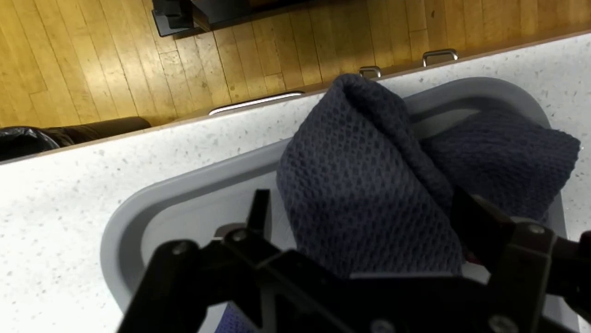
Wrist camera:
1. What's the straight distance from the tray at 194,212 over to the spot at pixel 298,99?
10.4 centimetres
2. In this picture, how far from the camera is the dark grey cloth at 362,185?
17.1 centimetres
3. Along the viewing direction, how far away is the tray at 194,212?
22.8 centimetres
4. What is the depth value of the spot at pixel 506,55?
21.8 centimetres
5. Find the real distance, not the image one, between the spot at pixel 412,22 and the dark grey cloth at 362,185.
101.0 centimetres
